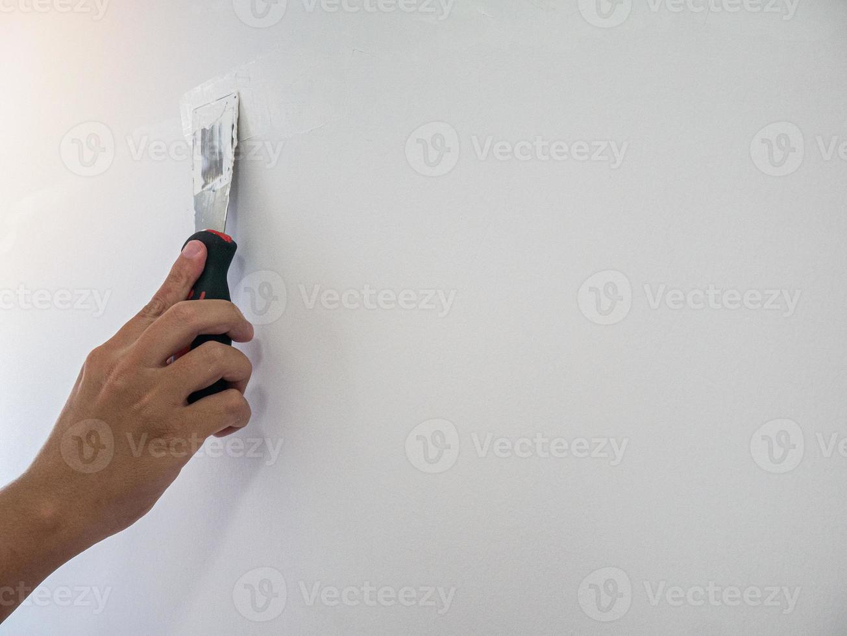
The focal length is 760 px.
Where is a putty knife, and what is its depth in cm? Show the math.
Location: (213, 205)
Endpoints: (206, 396), (216, 100)
Span in the image = √((216 − 206)² + (396 − 100)²) = 296 px
Actual span ≈ 20.1 cm
Depth = focal length × actual span ÷ span in the image = 760 × 20.1 ÷ 296 = 51.6 cm
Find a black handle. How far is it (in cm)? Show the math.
Location: (213, 291)
Endpoints: (206, 396), (216, 231)
Span in the image = √((216 − 206)² + (396 − 231)²) = 165 px
Actual span ≈ 10.5 cm
Depth = focal length × actual span ÷ span in the image = 760 × 10.5 ÷ 165 = 48.4 cm
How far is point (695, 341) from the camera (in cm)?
43.2
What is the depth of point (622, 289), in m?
0.441
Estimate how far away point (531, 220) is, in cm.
45.7
